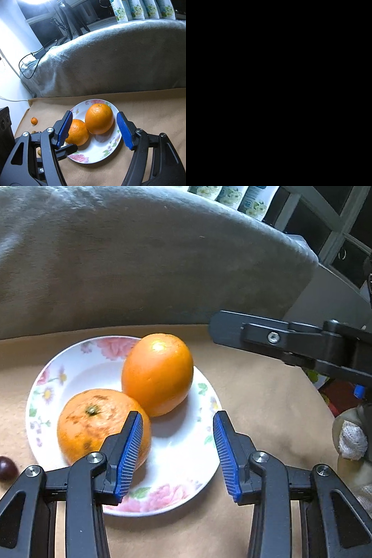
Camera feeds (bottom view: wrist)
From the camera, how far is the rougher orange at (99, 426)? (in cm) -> 12.7 cm
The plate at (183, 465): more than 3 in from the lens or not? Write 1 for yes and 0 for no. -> 1
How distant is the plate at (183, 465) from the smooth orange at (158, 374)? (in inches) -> 3.2 in
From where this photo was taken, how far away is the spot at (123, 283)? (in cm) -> 20.3 cm
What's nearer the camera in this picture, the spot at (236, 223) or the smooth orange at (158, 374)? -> the smooth orange at (158, 374)
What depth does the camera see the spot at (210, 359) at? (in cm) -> 28.8 cm
